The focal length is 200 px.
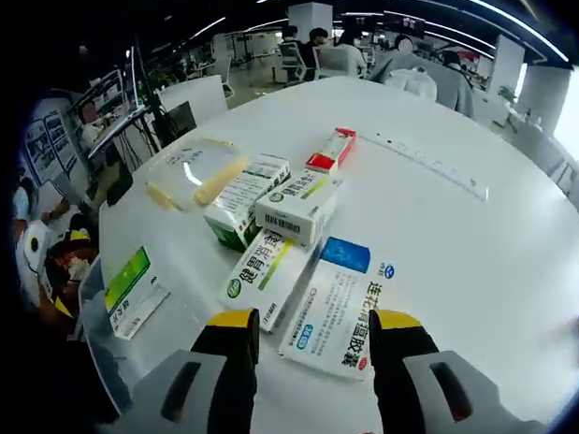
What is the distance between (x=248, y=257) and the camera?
194 mm

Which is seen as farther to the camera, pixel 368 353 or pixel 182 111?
pixel 182 111

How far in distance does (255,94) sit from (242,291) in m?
3.79

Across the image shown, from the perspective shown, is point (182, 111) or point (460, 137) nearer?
point (460, 137)

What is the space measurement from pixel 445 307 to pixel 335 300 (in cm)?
13.6

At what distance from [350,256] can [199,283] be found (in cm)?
17.5

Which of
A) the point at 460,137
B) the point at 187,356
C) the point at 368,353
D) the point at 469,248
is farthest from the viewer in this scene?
the point at 460,137

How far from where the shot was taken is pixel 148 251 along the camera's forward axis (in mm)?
251

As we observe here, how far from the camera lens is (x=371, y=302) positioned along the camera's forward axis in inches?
5.88

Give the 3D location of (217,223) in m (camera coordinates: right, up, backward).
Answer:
(-0.077, -0.006, -0.203)

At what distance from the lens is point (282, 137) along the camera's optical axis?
39.3 centimetres

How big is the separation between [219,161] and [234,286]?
0.822ft

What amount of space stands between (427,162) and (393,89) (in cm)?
61.1

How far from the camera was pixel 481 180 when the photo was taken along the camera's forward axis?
26.5 centimetres

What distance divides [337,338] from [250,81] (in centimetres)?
502.4

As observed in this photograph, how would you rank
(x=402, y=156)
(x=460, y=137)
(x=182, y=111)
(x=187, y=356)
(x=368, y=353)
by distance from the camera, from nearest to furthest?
(x=187, y=356) < (x=368, y=353) < (x=402, y=156) < (x=460, y=137) < (x=182, y=111)

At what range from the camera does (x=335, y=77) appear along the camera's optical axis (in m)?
0.79

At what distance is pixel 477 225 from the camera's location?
206mm

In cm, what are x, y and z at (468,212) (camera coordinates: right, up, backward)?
(28.7, 1.0, -22.4)

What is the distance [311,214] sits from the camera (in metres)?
0.18

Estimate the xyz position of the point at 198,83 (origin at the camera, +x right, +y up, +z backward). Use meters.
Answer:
(-0.884, 1.228, -1.392)

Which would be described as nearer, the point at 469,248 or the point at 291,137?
the point at 469,248

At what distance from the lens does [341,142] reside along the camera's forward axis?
1.050 feet
